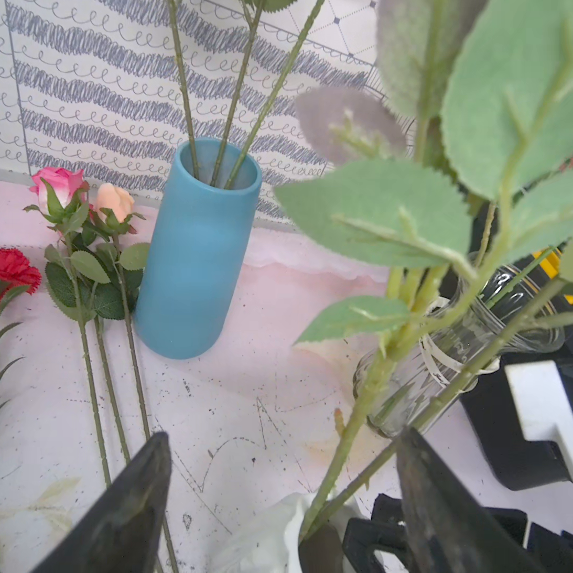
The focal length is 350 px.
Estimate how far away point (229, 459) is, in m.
0.346
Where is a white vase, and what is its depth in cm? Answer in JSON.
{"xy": [261, 548], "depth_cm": 17.9}
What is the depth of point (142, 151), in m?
0.501
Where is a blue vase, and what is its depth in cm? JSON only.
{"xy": [205, 215], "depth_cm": 26.6}
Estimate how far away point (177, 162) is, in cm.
26.0
